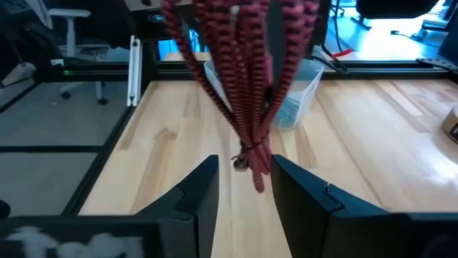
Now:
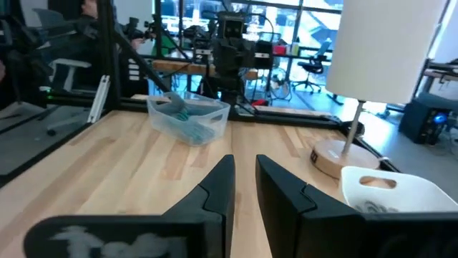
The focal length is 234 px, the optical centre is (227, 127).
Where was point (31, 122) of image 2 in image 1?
[42, 86]
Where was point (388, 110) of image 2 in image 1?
[426, 30]
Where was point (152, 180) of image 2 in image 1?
[260, 201]
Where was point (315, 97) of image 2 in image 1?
[340, 23]
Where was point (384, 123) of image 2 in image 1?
[421, 47]
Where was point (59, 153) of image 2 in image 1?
[114, 167]
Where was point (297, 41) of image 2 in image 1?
out of view
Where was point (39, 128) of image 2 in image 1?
[52, 92]
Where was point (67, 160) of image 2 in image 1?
[129, 177]
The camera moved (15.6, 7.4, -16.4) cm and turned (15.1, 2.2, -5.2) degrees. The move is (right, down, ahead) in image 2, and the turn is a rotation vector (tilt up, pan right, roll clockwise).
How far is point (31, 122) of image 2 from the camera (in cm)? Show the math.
Same point in image 1: (42, 86)
Lens distortion: small
With the camera's turn undone = (42, 86) rotated by (-15.1, -2.2, 5.2) degrees = (33, 131)
Parallax in y = 131 - 122 = 9 px, too small to triangulate
Depth by eye ~ 243.8 cm
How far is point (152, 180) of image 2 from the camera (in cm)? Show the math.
Same point in image 1: (260, 201)
Lens distortion: small
With the camera's turn undone = (260, 201) rotated by (-15.1, -2.2, 5.2) degrees = (244, 279)
Parallax in y = 279 - 180 = 99 px
Pixels from centre = 279 - 127 = 152 px
Depth = (focal length * move down - pixels from centre * move ahead) / parallax = (234 * 7.4 - 152 * (-16.4)) / 99 = (1731.6 - (-2492.8)) / 99 = 4224.4 / 99 = 42.7 cm
